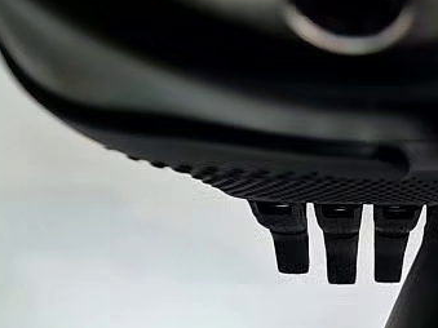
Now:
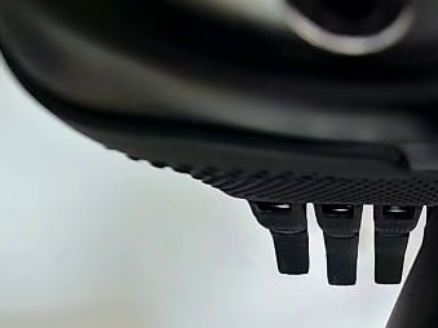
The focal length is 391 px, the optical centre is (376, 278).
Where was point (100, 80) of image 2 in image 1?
on the gripper
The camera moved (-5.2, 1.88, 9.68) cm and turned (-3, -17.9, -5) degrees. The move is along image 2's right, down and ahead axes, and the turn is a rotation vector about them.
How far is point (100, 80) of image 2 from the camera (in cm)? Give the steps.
Same point in image 1: it moves with the camera, so can't triangulate
Estimated depth ≈ 4.9 cm
